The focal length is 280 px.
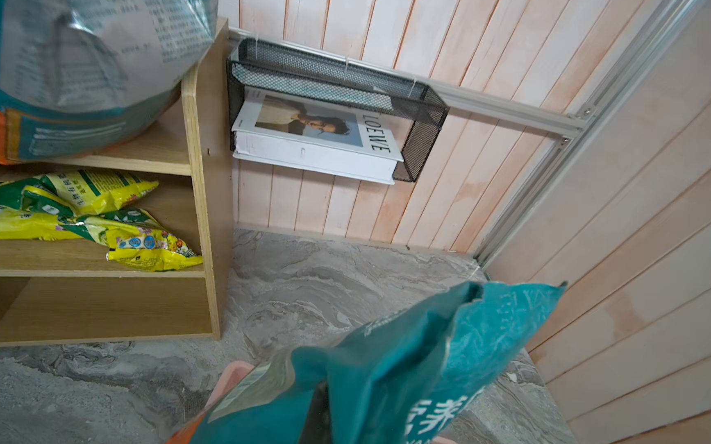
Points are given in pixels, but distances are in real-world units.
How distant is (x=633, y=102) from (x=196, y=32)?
29.05 inches

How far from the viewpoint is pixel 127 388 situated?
1.202 ft

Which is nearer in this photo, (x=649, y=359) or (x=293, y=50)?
(x=293, y=50)

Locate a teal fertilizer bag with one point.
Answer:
[416, 364]

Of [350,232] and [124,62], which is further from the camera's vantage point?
[350,232]

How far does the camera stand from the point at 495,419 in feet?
1.636

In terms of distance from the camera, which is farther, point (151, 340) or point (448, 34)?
point (448, 34)

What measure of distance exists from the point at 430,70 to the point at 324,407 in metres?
0.576

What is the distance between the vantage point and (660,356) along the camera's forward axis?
1.568 ft

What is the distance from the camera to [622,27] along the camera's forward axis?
0.545 metres

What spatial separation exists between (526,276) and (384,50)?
595 mm

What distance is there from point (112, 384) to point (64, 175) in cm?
28.0

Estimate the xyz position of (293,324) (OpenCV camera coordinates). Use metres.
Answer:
(-0.120, 0.183, 0.510)

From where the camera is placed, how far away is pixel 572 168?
0.650 metres

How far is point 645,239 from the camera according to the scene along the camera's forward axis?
52.0cm

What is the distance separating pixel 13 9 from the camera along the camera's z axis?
10.8cm

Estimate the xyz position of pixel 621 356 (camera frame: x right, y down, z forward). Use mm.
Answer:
(477, 227, 525)

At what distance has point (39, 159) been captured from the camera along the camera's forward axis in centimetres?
18.7
